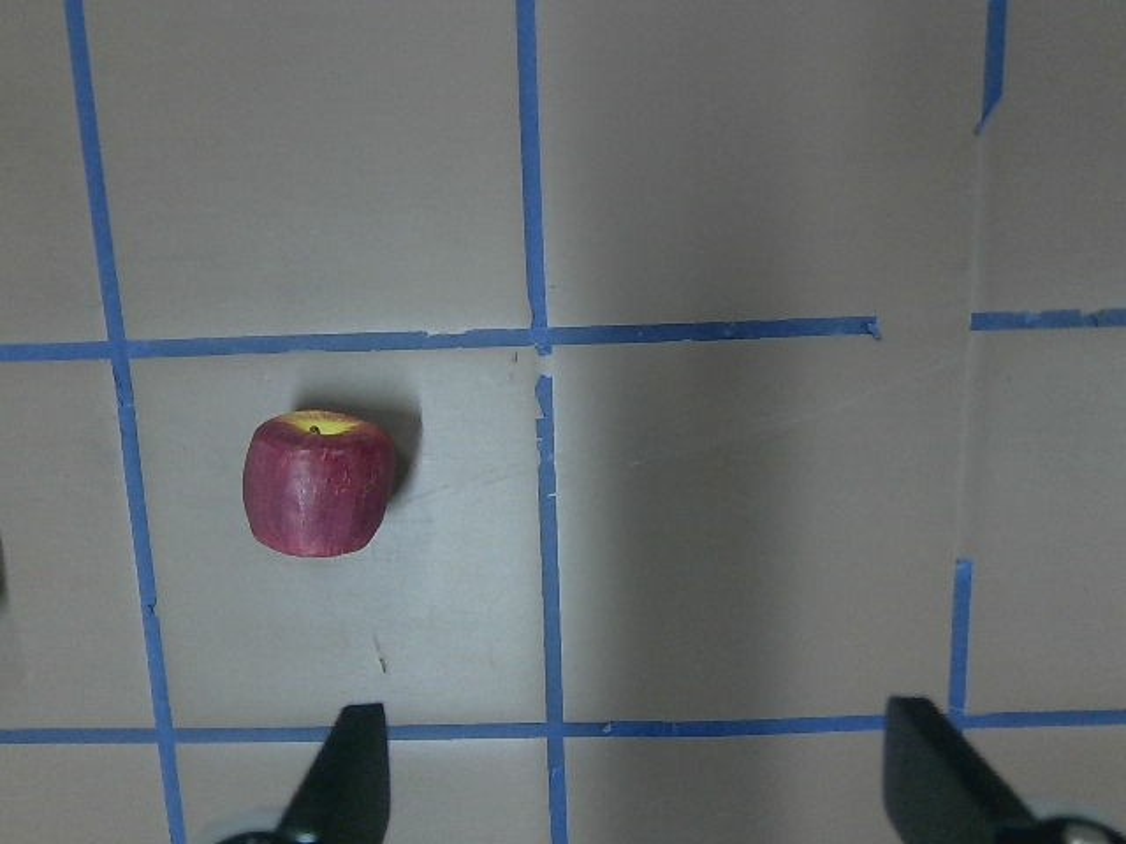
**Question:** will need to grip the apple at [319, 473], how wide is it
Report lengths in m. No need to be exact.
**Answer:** about 0.07 metres

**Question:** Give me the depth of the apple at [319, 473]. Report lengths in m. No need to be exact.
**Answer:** about 0.40 metres

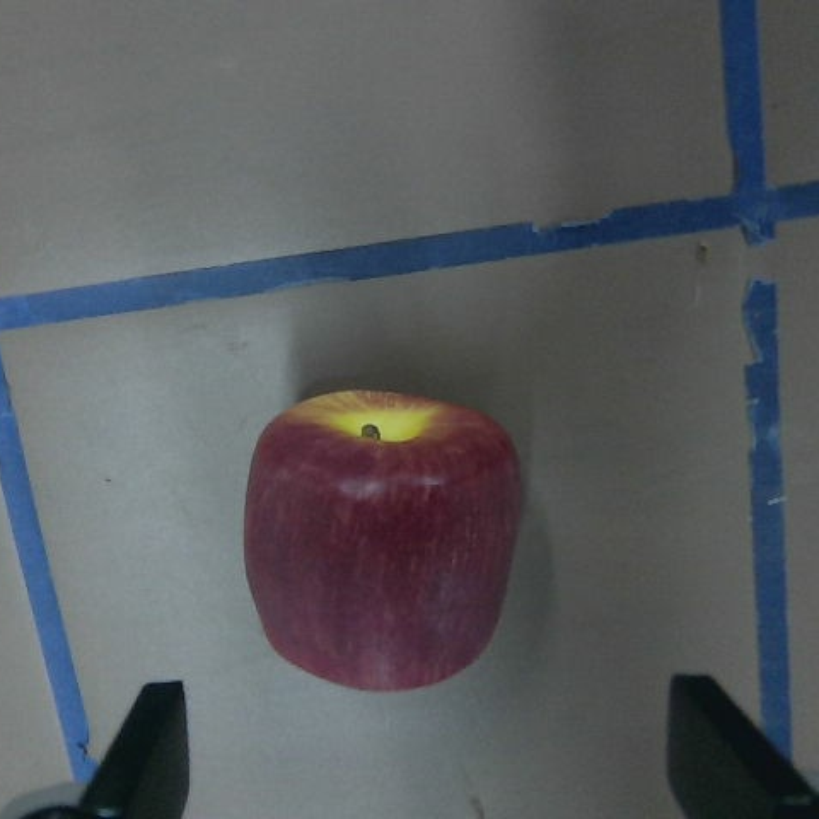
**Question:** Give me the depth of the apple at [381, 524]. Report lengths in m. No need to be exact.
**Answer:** about 0.18 metres

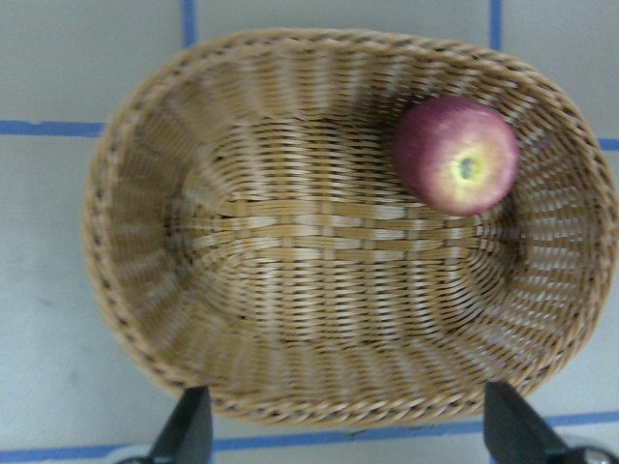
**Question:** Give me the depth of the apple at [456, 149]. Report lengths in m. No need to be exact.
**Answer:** about 0.27 metres

